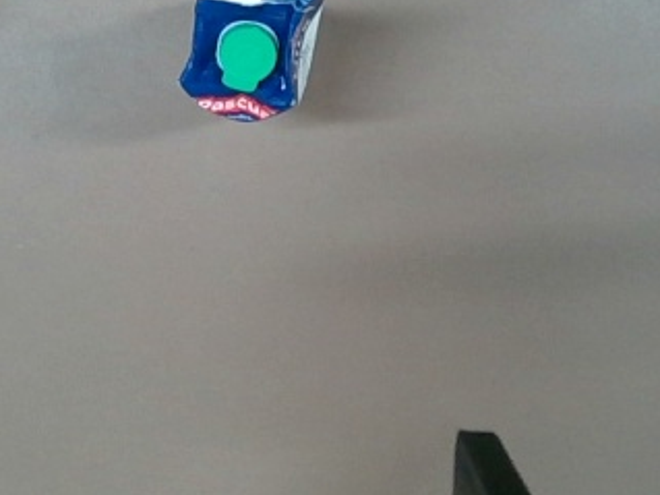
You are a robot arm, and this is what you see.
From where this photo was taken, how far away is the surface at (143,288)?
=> 24.6 inches.
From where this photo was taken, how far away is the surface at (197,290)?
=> 24.7 inches.
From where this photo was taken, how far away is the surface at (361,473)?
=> 26.2 inches.
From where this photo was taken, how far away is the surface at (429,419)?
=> 26.0 inches.
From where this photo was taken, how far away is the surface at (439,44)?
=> 23.2 inches.
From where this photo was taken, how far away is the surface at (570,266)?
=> 25.1 inches.
